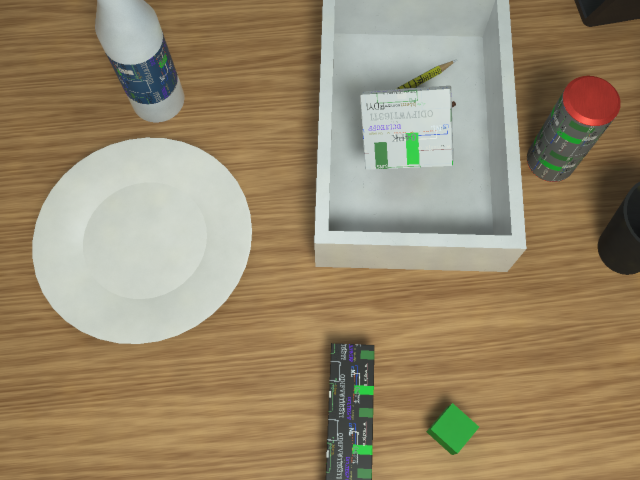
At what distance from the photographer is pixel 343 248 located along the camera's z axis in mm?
684

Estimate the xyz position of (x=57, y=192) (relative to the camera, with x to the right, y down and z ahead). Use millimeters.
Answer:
(-280, -51, 757)

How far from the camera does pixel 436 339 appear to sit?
0.716m

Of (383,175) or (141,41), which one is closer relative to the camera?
(141,41)

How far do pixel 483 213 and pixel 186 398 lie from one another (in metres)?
0.362

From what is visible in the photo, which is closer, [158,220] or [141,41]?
[141,41]

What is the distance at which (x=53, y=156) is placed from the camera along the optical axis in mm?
787

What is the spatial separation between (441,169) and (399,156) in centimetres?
10.3

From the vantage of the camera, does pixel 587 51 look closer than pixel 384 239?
No

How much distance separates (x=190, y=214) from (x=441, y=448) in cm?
35.1

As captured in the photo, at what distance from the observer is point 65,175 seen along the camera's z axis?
763mm

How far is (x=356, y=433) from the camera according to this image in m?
0.649

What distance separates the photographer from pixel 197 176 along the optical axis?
76.6 cm

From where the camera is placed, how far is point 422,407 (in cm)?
69.4

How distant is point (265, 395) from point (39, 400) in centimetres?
22.3

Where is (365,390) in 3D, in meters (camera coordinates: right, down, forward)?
(0.042, 0.140, 0.661)

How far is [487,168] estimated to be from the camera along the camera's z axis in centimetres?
77.6
